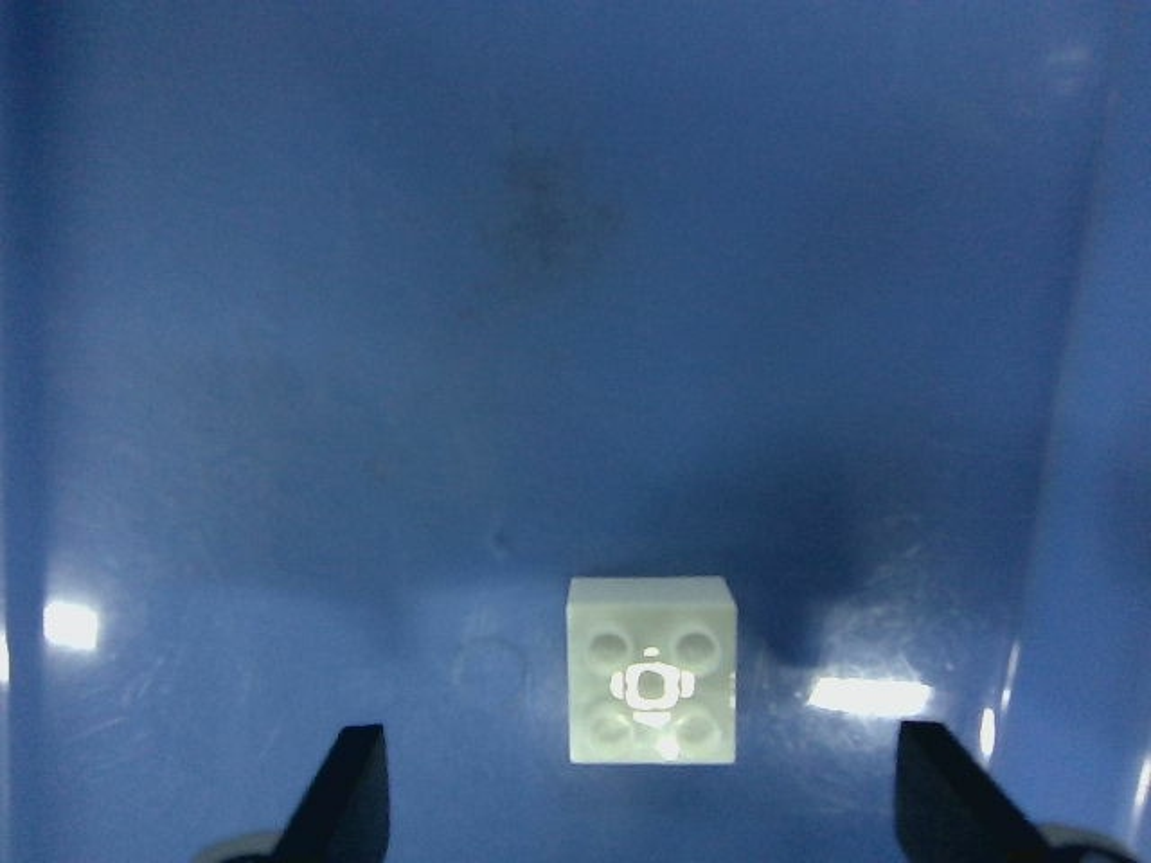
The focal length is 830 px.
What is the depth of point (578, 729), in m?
0.156
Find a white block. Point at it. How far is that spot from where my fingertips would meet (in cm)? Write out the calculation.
Where the fingertips would meet: pixel (644, 734), depth ≈ 16.0 cm
White block: pixel (650, 639), depth ≈ 15.4 cm
Forward = object depth − fingertip depth = 15.4 − 16.0 = -0.6 cm
Right of the fingertips ≈ 0.0 cm
Down from the fingertips ≈ -2.0 cm
Straight-line distance = √(forward² + right² + down²) = √((-0.6)² + 0.0² + (-2.0)²) = 2.1 cm
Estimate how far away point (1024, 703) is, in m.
0.170
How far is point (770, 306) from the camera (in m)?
0.167
